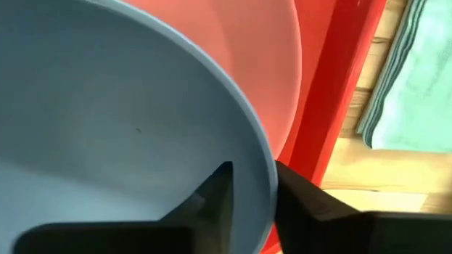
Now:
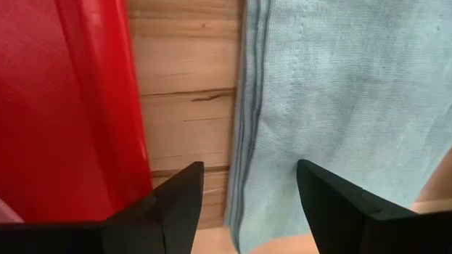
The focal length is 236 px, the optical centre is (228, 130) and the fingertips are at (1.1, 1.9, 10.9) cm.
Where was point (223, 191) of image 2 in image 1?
[362, 108]
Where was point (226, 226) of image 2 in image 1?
[358, 134]
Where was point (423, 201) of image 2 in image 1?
out of view
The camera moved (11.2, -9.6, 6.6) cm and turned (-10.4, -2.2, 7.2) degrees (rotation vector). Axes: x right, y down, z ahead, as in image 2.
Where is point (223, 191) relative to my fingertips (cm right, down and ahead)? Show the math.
In image 1: (362, 108)
Lens distortion: small
Corrected for the turn = (362, 108) rotated by (10.4, 2.2, -7.2) degrees = (373, 44)
Disparity in x = 373 - 223 = 150 px
Pixels from centre = 373 - 228 = 145 px
Depth = (focal length * move right - pixels from centre * move ahead) / disparity = (236 * 11.2 - 145 * 6.6) / 150 = (2643.2 - 957) / 150 = 1686.2 / 150 = 11.2 cm
Right of the camera = (x - centre x) * depth / focal length = (223 - 228) * 11.2 / 236 = -0.2 cm
Down from the camera = (y - centre y) * depth / focal length = (191 - 130) * 11.2 / 236 = 2.9 cm
From the fingertips = (right, down, depth) - fingertips = (-0.2, 2.9, 11.2) - (1.1, 1.9, 10.9) = (-1.3, 1.0, 0.3) cm
Between the fingers? maybe
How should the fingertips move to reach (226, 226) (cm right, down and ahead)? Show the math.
In image 1: (358, 134)
Lens distortion: small
Corrected for the turn = (358, 134) rotated by (10.4, 2.2, -7.2) degrees = (370, 73)
Disparity in y = 73 - 226 = -153 px
Pixels from centre = 73 - 130 = -57 px
Depth = (focal length * move down - pixels from centre * move ahead) / disparity = (236 * (-9.6) - (-57) * 6.6) / (-153) = (-2265.6 - (-376.2)) / (-153) = -1889.4 / (-153) = 12.3 cm
Right of the camera = (x - centre x) * depth / focal length = (226 - 228) * 12.3 / 236 = -0.1 cm
Down from the camera = (y - centre y) * depth / focal length = (226 - 130) * 12.3 / 236 = 5.0 cm
From the fingertips = (right, down, depth) - fingertips = (-0.1, 5.0, 12.3) - (1.1, 1.9, 10.9) = (-1.2, 3.1, 1.4) cm
Between the fingers? no
